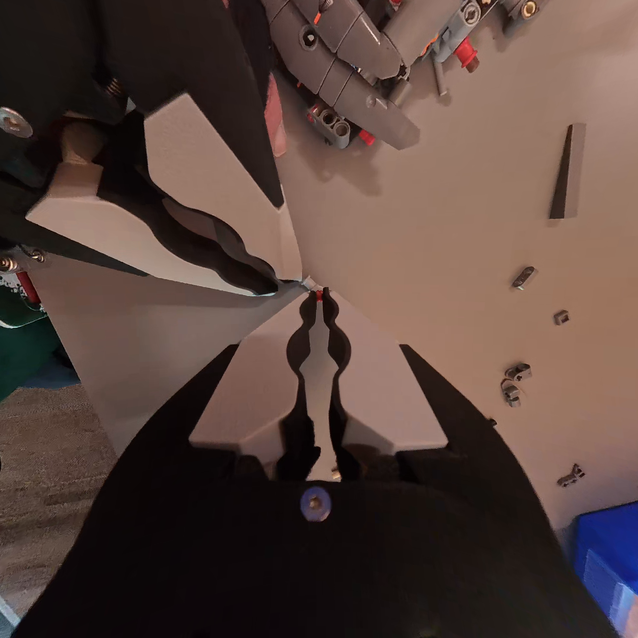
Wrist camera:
### Is the white table located at (414, 241) more distant from the camera than 0.1 m? Write 1 for yes and 0 for no.
1

### Depth estimate for the point at (93, 183), please. I need it in m.
0.080 m.

### Give the depth of the point at (19, 517) relative to the camera. I need it in m.
1.148 m.

### Camera distance of the part-built grey model located at (345, 62) (m)?
0.106 m.

### please estimate depth for the dark wedge located at (566, 172)
I need it in m.
0.149 m.

